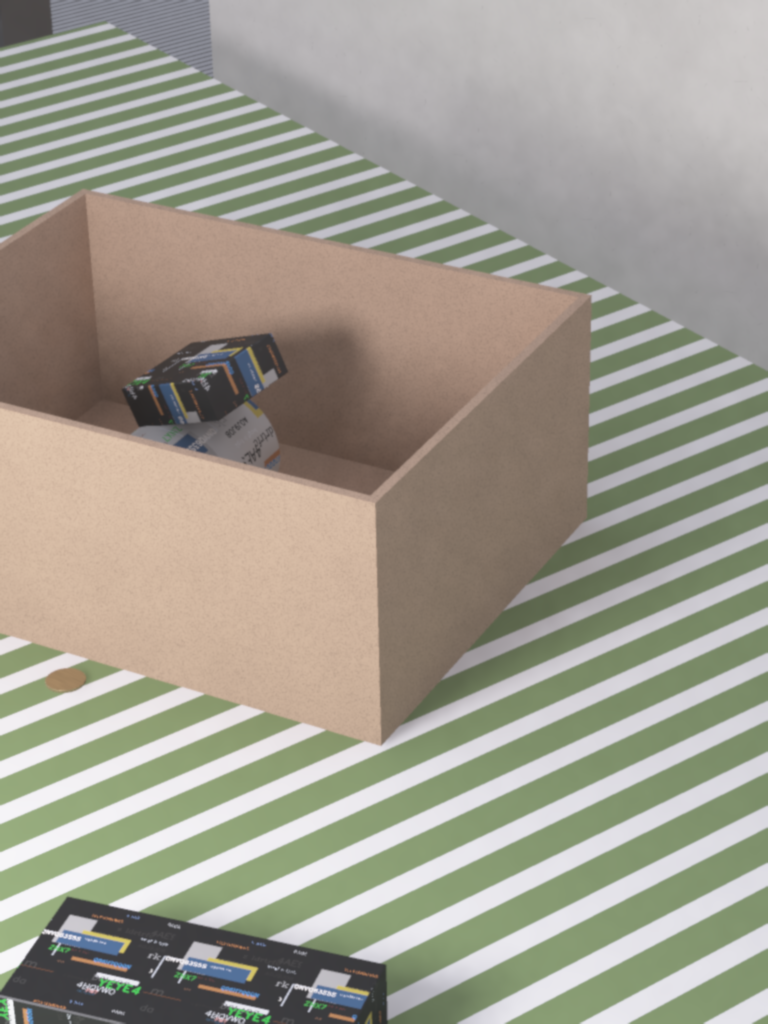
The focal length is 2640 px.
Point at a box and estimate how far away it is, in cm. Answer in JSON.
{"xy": [205, 380], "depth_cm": 170.2}
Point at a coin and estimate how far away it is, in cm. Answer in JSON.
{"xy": [65, 680], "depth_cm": 165.7}
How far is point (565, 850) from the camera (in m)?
1.503
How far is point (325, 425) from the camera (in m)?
1.884
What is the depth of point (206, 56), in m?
5.044
